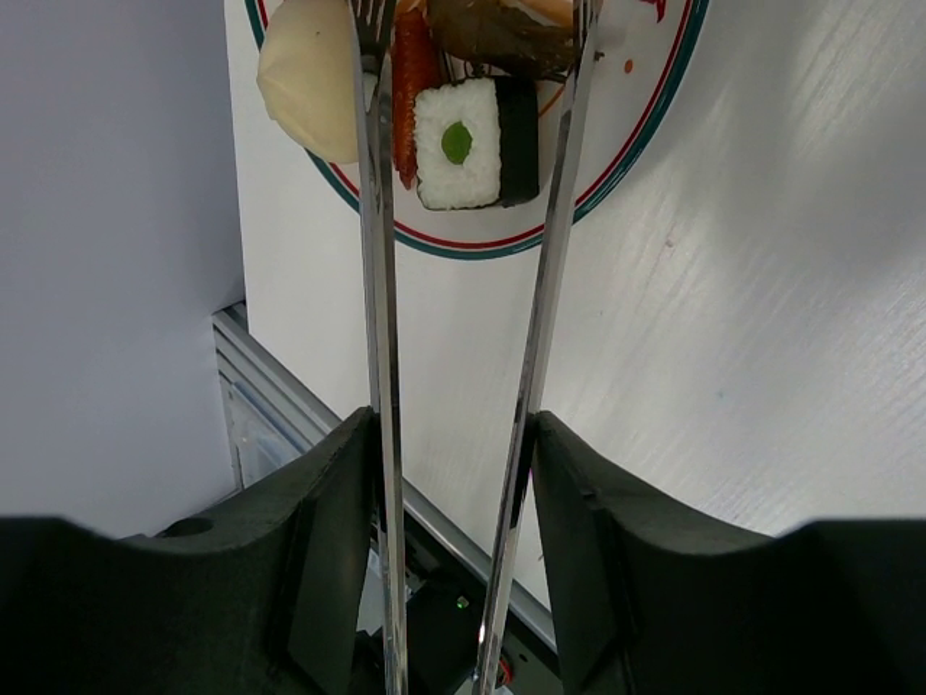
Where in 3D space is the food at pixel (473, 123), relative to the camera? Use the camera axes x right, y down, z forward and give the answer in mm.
(3, -74, 181)
